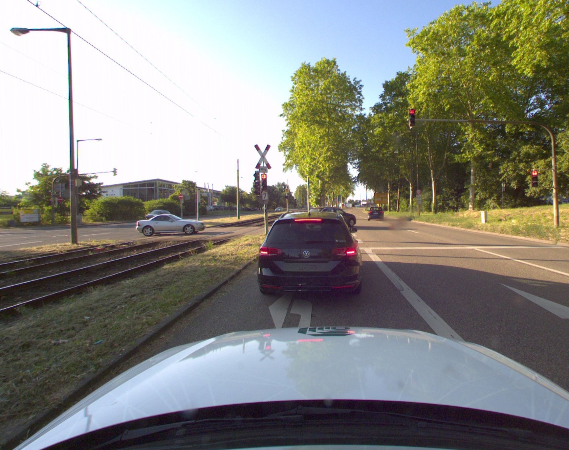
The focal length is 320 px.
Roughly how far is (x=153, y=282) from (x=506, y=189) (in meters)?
33.1

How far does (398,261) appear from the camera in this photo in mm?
8555

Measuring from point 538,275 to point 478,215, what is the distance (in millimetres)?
20756

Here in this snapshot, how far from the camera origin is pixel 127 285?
21.3 feet

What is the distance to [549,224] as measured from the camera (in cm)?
1491

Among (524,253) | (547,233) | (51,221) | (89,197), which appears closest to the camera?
(524,253)

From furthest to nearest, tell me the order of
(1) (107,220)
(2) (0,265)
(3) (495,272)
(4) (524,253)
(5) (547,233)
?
(1) (107,220), (5) (547,233), (2) (0,265), (4) (524,253), (3) (495,272)

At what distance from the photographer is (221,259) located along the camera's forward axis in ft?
29.7

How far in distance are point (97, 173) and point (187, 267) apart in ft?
111

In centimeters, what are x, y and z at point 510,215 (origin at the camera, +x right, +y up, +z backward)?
(1587, 67, -2059)

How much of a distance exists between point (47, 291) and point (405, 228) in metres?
19.3

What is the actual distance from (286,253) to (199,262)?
4.25 meters

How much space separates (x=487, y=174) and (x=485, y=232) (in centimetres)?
1953

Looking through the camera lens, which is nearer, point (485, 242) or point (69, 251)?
point (485, 242)

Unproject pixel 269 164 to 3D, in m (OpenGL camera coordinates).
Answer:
(-0.64, 3.01, -15.84)

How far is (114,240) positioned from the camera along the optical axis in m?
18.7

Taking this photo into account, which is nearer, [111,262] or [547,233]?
[111,262]

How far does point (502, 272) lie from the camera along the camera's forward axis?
6.81 metres

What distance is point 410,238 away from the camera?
1467cm

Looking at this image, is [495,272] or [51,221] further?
[51,221]

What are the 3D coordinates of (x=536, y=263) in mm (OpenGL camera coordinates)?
(6552, -990, -7616)

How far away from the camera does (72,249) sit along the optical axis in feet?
47.5

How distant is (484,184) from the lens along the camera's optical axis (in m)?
33.3
